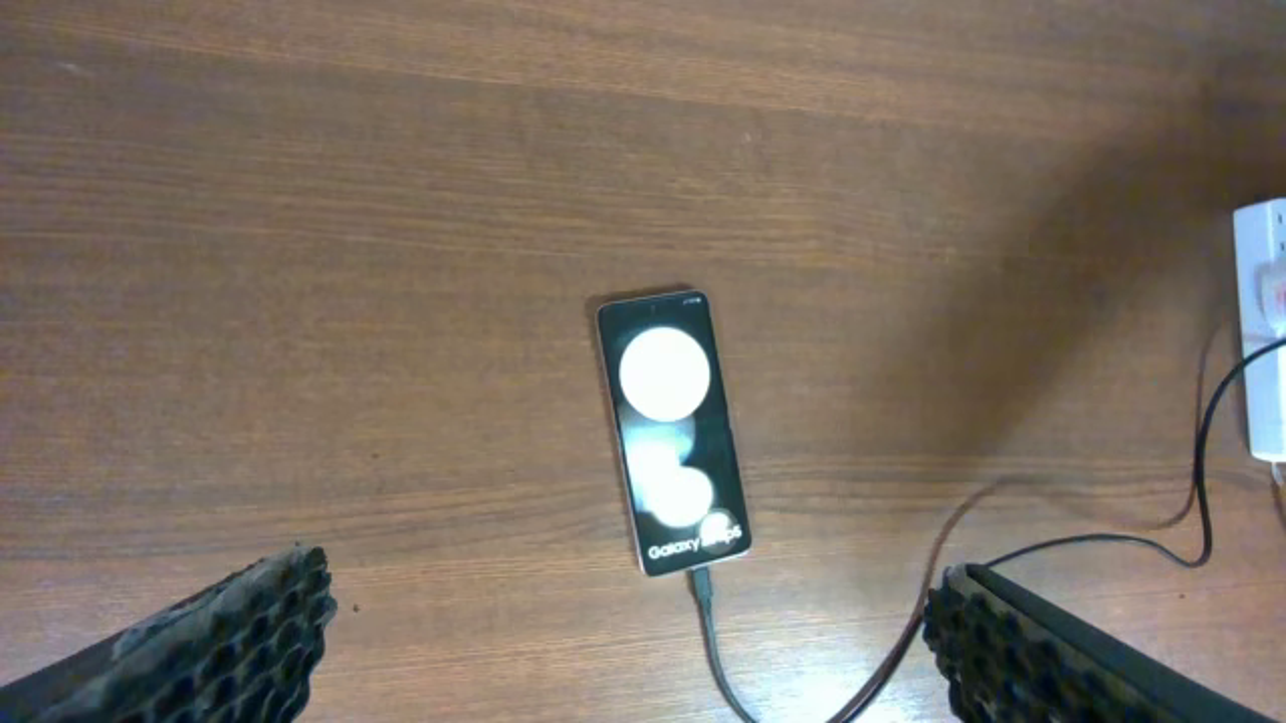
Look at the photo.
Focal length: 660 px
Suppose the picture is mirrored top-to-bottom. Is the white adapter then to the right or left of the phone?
Right
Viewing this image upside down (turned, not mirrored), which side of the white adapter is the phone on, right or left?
Right
